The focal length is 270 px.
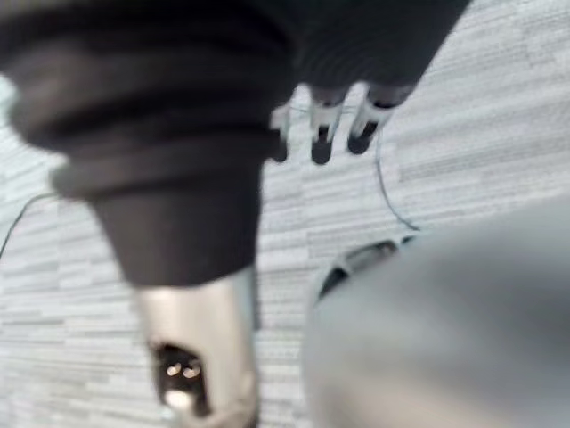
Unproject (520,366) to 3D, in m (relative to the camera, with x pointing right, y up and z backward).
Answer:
(0.093, -0.054, -0.100)

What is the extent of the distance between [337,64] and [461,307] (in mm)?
122

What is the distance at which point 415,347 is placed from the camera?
0.124 meters

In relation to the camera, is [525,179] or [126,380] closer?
[525,179]

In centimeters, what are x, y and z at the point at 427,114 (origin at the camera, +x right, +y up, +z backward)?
(30.2, 22.2, -54.0)

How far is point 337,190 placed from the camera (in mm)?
597

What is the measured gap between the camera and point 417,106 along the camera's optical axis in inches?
21.63

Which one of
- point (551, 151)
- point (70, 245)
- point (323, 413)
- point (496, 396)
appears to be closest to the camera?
point (496, 396)

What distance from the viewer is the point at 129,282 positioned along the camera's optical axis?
5.1 cm

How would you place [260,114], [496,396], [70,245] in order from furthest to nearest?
[70,245]
[496,396]
[260,114]

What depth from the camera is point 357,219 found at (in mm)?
574

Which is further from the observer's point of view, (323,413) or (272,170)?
(272,170)

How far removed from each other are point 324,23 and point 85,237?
110.1cm

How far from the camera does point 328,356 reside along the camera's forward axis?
152 mm

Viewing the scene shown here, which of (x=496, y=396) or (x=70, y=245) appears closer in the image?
(x=496, y=396)

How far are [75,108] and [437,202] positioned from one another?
58.8cm

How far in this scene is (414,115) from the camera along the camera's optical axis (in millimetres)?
549

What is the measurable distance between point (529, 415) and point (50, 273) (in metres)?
1.300

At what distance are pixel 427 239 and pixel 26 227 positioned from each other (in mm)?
1445

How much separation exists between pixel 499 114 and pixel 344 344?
0.578 meters

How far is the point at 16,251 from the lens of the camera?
3.597 ft

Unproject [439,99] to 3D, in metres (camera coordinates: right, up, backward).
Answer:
(0.324, 0.250, -0.534)

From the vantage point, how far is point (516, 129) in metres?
0.481
